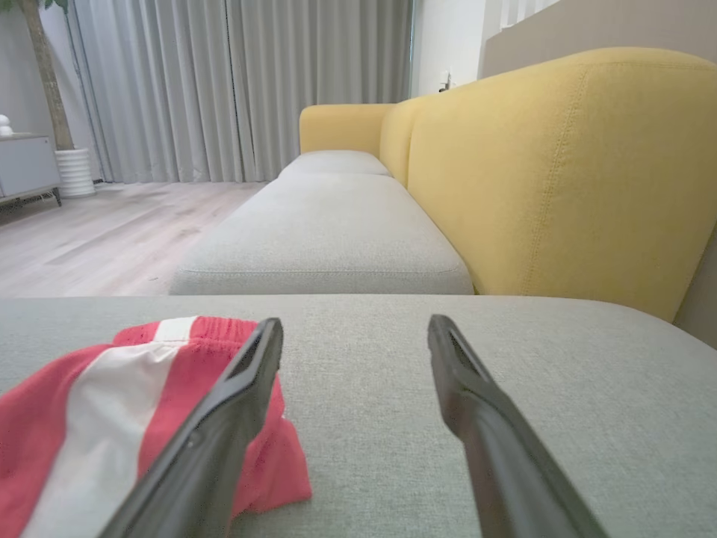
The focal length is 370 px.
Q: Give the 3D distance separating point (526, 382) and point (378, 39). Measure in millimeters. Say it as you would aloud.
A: Three thousand six hundred six millimetres
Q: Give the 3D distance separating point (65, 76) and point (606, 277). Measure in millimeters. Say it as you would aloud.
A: Four thousand one hundred twenty-four millimetres
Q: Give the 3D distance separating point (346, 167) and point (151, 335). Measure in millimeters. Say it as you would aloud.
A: One thousand six hundred ninety-nine millimetres
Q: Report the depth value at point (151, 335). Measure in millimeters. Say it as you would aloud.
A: One hundred seventy-two millimetres
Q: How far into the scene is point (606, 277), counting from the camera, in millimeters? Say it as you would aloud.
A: Five hundred sixty-eight millimetres
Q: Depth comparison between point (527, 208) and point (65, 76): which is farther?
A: Point (65, 76)
